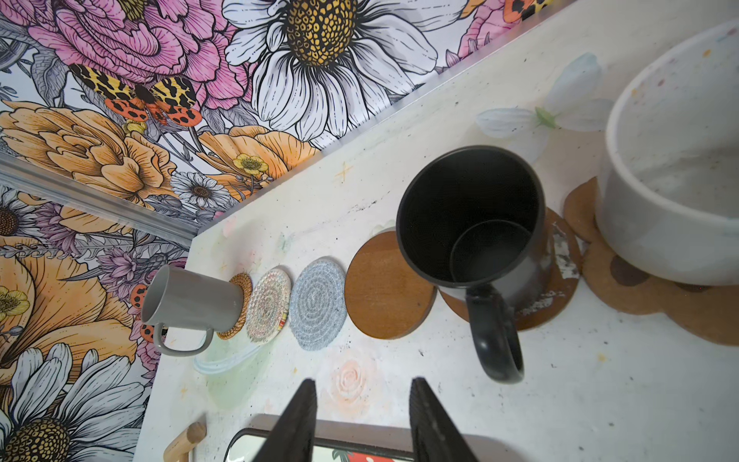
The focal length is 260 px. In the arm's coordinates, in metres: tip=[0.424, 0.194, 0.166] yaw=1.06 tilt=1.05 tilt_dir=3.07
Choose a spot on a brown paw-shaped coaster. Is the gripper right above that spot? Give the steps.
Brown paw-shaped coaster: pixel (635, 300)
Where the gripper would land: (475, 381)
Offset right in the image ≈ 0.109 m
Offset up in the image ≈ 0.045 m
Image right, in the arm's axes = (cos(yaw), sin(yaw)) = (cos(1.06), sin(1.06)) = (0.489, 0.872)
Image up, in the arm's axes = (-sin(yaw), cos(yaw)) = (-0.872, 0.489)
Move = offset right × image right + offset up × image up = 0.109 × (0.489, 0.872) + 0.045 × (-0.872, 0.489) = (0.014, 0.117) m
New position = tip + move = (0.424, 0.194) + (0.014, 0.117) = (0.438, 0.311) m
Distance to move = √(0.014² + 0.117²) = 0.118 m
Lined up (within 0.02 m)? 0.118 ≥ 0.02, so no
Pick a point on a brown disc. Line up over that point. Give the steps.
Brown disc: pixel (388, 295)
Where the gripper would land: (475, 381)
Offset right in the image ≈ -0.070 m
Offset up in the image ≈ 0.074 m
Image right, in the arm's axes = (cos(yaw), sin(yaw)) = (cos(1.06), sin(1.06)) = (0.489, 0.872)
Image up, in the arm's axes = (-sin(yaw), cos(yaw)) = (-0.872, 0.489)
Move = offset right × image right + offset up × image up = -0.070 × (0.489, 0.872) + 0.074 × (-0.872, 0.489) = (-0.099, -0.025) m
New position = tip + move = (0.424, 0.194) + (-0.099, -0.025) = (0.325, 0.169) m
Distance to move = √((-0.099)² + (-0.025)²) = 0.102 m
Lined up to begin with (within 0.02 m)? 0.102 ≥ 0.02, so no
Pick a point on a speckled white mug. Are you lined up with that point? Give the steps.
Speckled white mug: pixel (668, 178)
Where the gripper would land: (475, 381)
Offset right in the image ≈ 0.143 m
Offset up in the image ≈ 0.111 m
Image right, in the arm's axes = (cos(yaw), sin(yaw)) = (cos(1.06), sin(1.06)) = (0.489, 0.872)
Image up, in the arm's axes = (-sin(yaw), cos(yaw)) = (-0.872, 0.489)
Move = offset right × image right + offset up × image up = 0.143 × (0.489, 0.872) + 0.111 × (-0.872, 0.489) = (-0.027, 0.179) m
New position = tip + move = (0.424, 0.194) + (-0.027, 0.179) = (0.397, 0.373) m
Distance to move = √((-0.027)² + 0.179²) = 0.181 m
Lined up (within 0.02 m)? 0.181 ≥ 0.02, so no
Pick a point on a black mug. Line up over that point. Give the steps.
Black mug: pixel (473, 239)
Where the gripper would land: (475, 381)
Offset right in the image ≈ 0.022 m
Offset up in the image ≈ 0.105 m
Image right, in the arm's axes = (cos(yaw), sin(yaw)) = (cos(1.06), sin(1.06)) = (0.489, 0.872)
Image up, in the arm's axes = (-sin(yaw), cos(yaw)) = (-0.872, 0.489)
Move = offset right × image right + offset up × image up = 0.022 × (0.489, 0.872) + 0.105 × (-0.872, 0.489) = (-0.081, 0.071) m
New position = tip + move = (0.424, 0.194) + (-0.081, 0.071) = (0.343, 0.265) m
Distance to move = √((-0.081)² + 0.071²) = 0.108 m
Lined up to begin with (within 0.02 m)? 0.108 ≥ 0.02, so no
